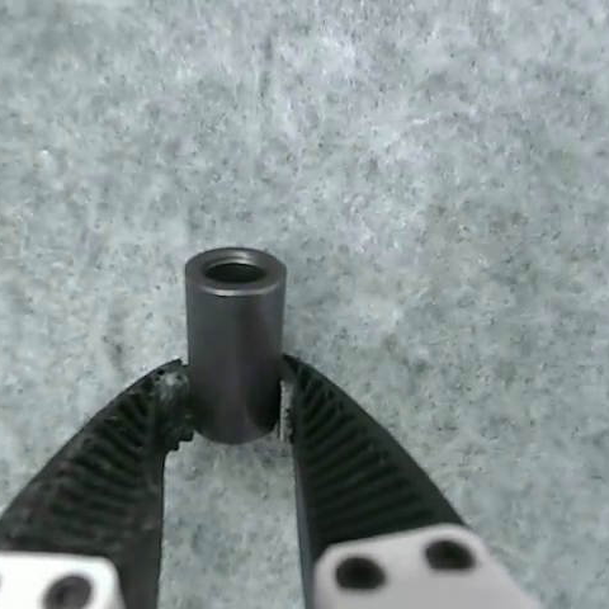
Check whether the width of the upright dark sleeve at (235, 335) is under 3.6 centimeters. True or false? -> true
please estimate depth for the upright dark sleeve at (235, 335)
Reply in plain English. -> 10.8 centimeters, roughly.
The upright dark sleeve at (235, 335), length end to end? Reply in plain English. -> Looks like 4.1 centimeters.
